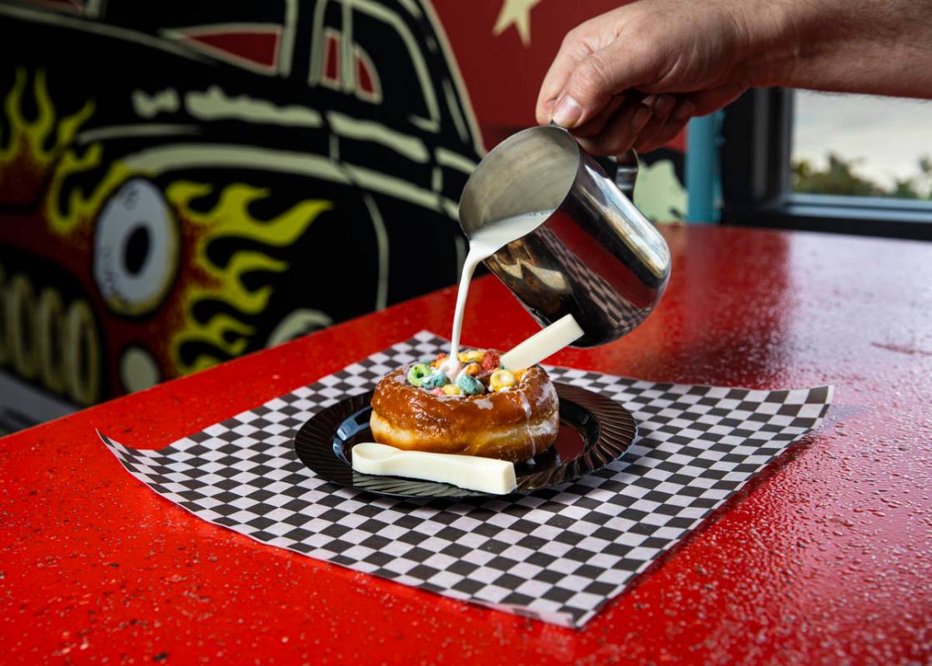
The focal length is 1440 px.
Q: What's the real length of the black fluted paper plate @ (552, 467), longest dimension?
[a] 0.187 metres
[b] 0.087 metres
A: a
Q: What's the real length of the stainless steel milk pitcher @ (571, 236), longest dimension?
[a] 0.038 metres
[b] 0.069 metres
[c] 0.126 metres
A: c
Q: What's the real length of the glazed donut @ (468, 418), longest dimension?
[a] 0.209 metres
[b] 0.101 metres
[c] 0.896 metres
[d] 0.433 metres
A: b
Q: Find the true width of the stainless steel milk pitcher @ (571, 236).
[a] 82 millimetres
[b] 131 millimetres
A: a
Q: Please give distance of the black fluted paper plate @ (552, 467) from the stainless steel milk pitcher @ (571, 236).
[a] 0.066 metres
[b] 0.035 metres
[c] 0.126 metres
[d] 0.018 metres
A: c
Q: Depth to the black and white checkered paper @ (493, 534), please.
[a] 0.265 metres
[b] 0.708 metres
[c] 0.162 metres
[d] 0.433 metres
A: b
